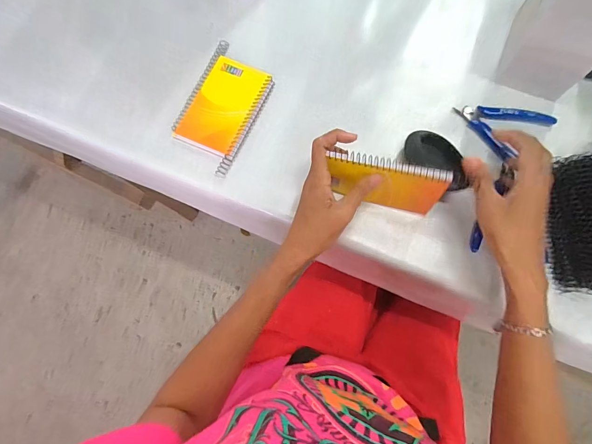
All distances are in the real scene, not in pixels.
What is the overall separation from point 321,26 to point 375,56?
0.087m

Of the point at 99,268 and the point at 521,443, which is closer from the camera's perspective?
the point at 521,443

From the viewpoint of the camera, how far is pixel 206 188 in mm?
436

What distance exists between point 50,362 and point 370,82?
1231 millimetres

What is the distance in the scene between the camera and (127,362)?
1094 millimetres

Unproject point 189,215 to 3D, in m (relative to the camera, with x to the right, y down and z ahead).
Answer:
(-0.365, -0.022, 1.179)

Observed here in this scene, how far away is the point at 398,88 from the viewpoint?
1.497 ft

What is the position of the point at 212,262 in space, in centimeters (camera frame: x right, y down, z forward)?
(-28.2, 13.6, 116.4)

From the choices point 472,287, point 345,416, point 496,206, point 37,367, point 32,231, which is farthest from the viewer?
point 32,231

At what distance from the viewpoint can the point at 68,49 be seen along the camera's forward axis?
48.1 cm

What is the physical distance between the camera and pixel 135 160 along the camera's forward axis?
18.31 inches

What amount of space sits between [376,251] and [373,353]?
0.234m

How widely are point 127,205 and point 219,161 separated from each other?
91.5 cm

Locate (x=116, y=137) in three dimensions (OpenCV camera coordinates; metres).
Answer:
(-0.245, -0.116, 0.468)

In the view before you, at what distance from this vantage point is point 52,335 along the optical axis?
109.9 centimetres

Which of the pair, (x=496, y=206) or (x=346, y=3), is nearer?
(x=496, y=206)

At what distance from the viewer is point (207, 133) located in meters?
0.445

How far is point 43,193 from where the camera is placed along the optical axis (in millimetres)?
1202

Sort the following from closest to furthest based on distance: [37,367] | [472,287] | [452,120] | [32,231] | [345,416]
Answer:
[345,416], [472,287], [452,120], [37,367], [32,231]

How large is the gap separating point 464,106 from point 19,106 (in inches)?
23.77

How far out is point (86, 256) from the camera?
46.39 inches

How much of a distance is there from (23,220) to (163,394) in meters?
1.189
